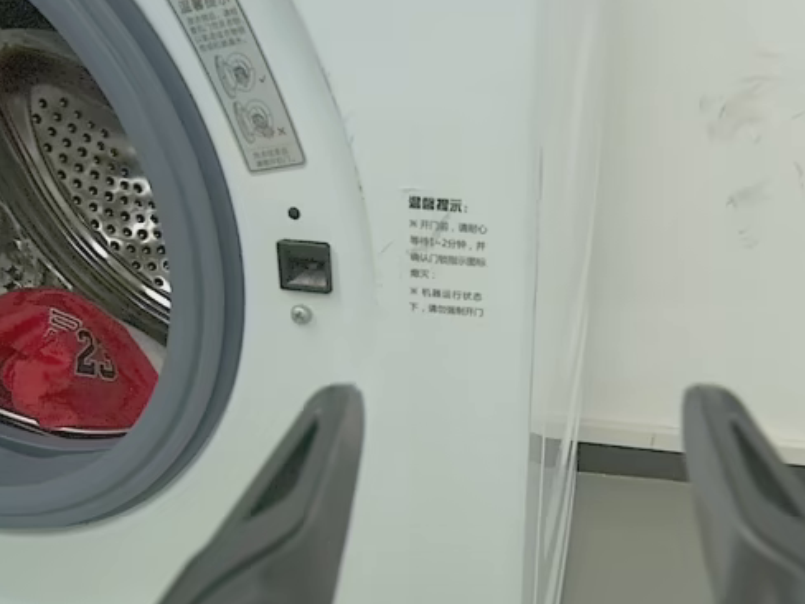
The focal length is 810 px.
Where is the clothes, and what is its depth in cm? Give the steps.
Position in the image: (43, 355)
Edge pixels: (20, 416), (82, 298)
Apparent size = √((82 - 20)² + (416 - 298)²) = 133 px
Physical size ≈ 9.1 cm
Depth = focal length · physical size / apparent size = 810 · 9.1 / 133 = 55.4 cm
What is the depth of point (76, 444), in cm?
49.9
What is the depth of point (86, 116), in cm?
74.4
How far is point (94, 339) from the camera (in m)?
0.550
